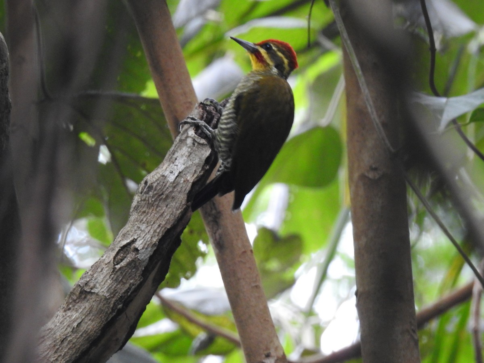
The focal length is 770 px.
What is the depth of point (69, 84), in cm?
54.7
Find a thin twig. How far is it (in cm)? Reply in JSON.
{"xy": [199, 320], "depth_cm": 90.3}
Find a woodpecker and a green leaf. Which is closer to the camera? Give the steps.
Woodpecker: at (252, 122), depth ≈ 77.6 cm
Green leaf: at (308, 159), depth ≈ 95.2 cm
Compare the depths: 77.6 < 95.2
Closer to the camera: woodpecker
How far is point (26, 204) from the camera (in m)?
0.511
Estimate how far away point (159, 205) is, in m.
0.575
